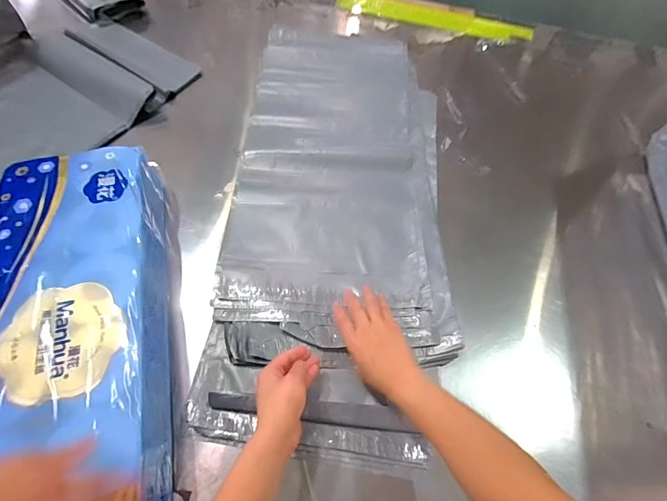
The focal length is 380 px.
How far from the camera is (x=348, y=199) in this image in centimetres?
70.6

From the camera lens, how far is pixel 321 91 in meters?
0.849

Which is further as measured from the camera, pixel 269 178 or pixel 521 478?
pixel 269 178

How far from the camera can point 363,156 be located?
0.760 meters

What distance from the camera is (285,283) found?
2.010ft

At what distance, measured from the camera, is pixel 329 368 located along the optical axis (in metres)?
0.560

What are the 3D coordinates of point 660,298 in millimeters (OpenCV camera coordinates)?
(604, 89, 705)

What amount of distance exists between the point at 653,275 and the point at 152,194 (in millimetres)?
927

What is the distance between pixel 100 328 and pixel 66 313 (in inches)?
1.89

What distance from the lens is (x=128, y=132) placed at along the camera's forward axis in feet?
2.546

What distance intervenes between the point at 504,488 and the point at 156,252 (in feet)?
1.755

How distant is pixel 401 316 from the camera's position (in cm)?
59.0

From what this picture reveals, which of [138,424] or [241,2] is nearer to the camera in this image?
[138,424]

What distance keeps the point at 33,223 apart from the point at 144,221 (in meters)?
0.145

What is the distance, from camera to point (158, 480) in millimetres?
447

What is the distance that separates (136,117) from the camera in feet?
2.561

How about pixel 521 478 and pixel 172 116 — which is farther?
pixel 172 116

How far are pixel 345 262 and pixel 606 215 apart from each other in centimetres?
67.1

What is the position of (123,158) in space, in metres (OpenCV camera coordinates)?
(-0.331, -0.145, 0.601)

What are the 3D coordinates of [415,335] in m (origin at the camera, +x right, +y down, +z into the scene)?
(0.125, 0.128, 0.577)

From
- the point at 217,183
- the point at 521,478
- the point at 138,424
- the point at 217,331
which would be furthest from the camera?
the point at 217,183

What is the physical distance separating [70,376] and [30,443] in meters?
0.071

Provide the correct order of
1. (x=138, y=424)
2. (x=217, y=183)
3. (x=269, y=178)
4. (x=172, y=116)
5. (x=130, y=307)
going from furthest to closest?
1. (x=217, y=183)
2. (x=172, y=116)
3. (x=269, y=178)
4. (x=130, y=307)
5. (x=138, y=424)
